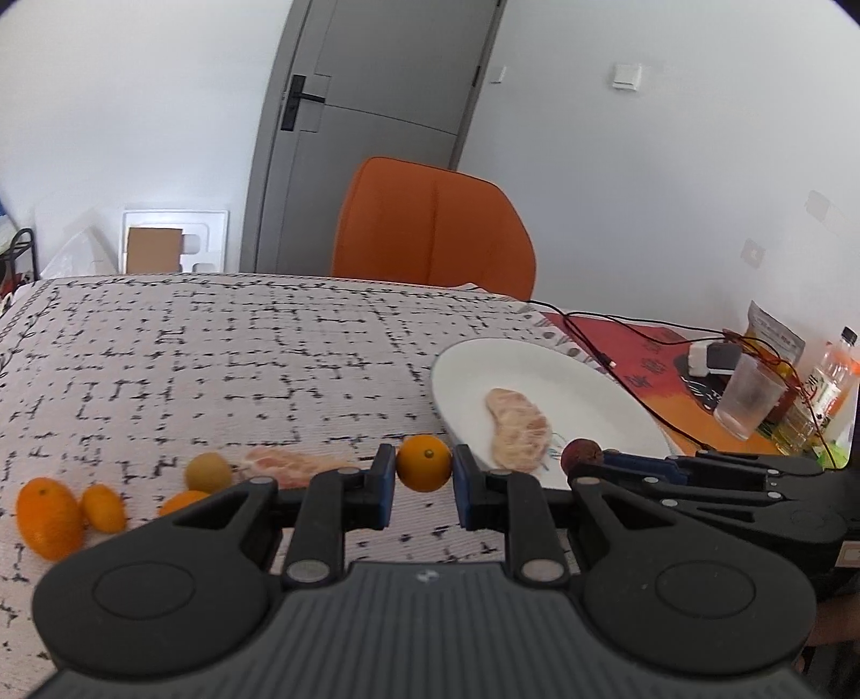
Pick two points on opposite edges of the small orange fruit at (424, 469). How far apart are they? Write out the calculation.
True size ≈ 2.2 cm
Endpoints: (424, 434), (424, 492)
Apparent size = 492 - 434 = 58 px
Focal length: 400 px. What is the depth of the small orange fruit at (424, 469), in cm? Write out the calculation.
Depth = focal length × true size / apparent size = 400 × 2.2 / 58 = 15.2 cm
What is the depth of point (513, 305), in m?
0.569
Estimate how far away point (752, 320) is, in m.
0.566
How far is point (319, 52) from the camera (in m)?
1.153
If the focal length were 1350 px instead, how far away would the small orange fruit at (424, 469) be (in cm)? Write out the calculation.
Depth = focal length × true size / apparent size = 1350 × 2.2 / 58 = 51.2 cm
